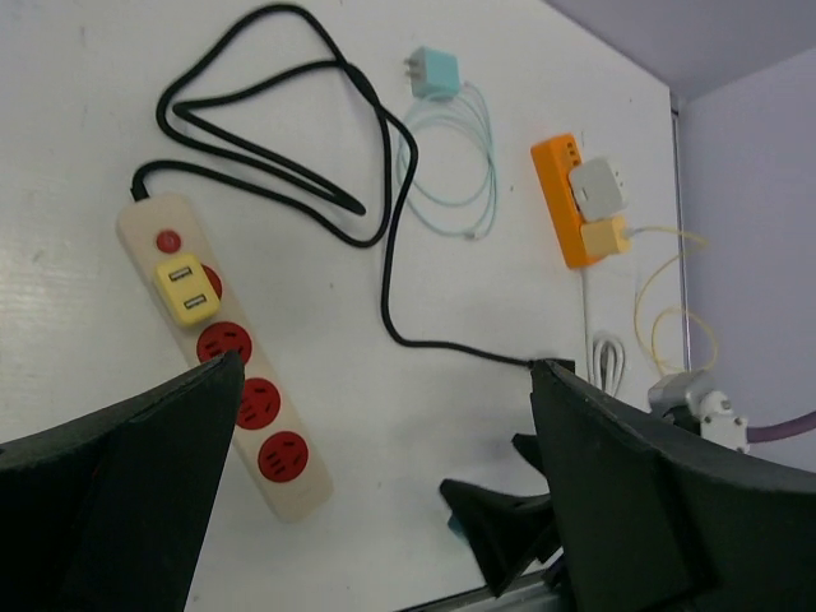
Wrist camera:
If the beige power strip and the yellowish block-shaped plug at x=604, y=239 were packed into a tray keeping their left-to-right order from the photo, which end would the beige power strip go in, right or left?
1. right 2. left
2.
Printed on a clear overhead transparency and flipped over, which side of the yellowish block-shaped plug at x=604, y=239 would the beige power strip show up on, left or right?
1. right 2. left
1.
To hold on to the yellow plug at x=182, y=283 with a single half-width crop, which side should I cut away, right or left?
1. right 2. left
1.
With two side-by-side cameras at this spot, which would have the bigger pixel offset between views: the yellowish block-shaped plug at x=604, y=239 or the beige power strip?
1. the yellowish block-shaped plug 2. the beige power strip
2.
Which side edge of the image is the yellow plug at x=182, y=283 not close to, right or left?
1. right 2. left
1.
